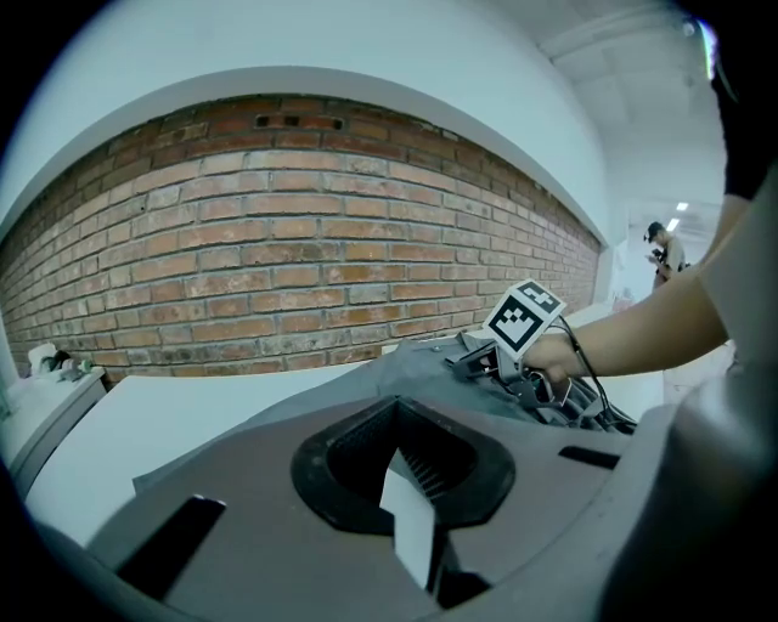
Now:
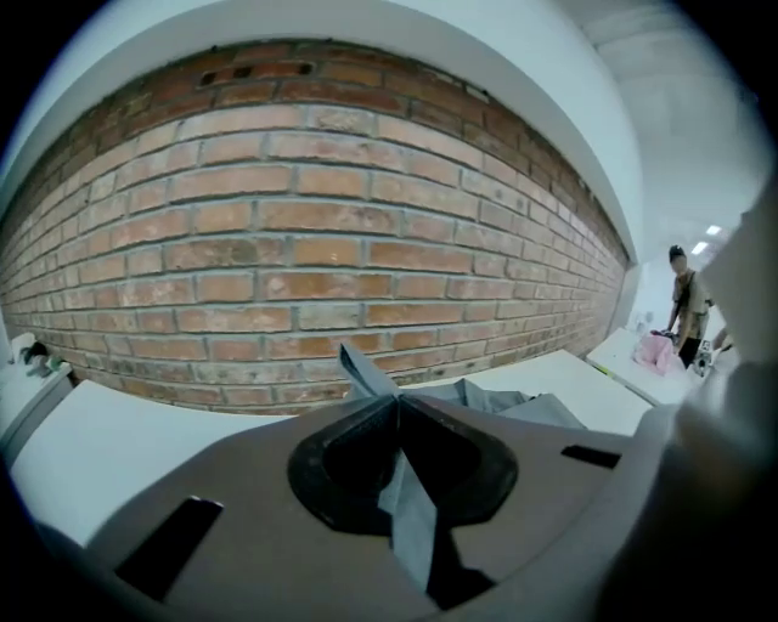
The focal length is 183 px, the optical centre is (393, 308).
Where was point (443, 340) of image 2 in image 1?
[442, 310]
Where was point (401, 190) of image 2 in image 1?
[407, 211]
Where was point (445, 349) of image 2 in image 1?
[444, 317]
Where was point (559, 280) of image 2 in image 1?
[526, 264]
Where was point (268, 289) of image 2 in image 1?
[329, 277]
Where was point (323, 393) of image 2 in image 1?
[364, 353]
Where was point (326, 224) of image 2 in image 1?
[365, 234]
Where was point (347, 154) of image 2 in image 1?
[373, 190]
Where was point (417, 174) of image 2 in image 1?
[416, 200]
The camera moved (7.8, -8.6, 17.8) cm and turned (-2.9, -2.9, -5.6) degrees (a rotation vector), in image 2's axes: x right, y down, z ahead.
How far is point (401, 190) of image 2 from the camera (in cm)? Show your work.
In image 1: (407, 211)
Lens distortion: too large to triangulate
Depth by eye ≈ 29.1 cm
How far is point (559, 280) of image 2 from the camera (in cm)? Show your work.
In image 1: (526, 264)
Lens distortion: too large to triangulate
Depth by eye ≈ 55.6 cm
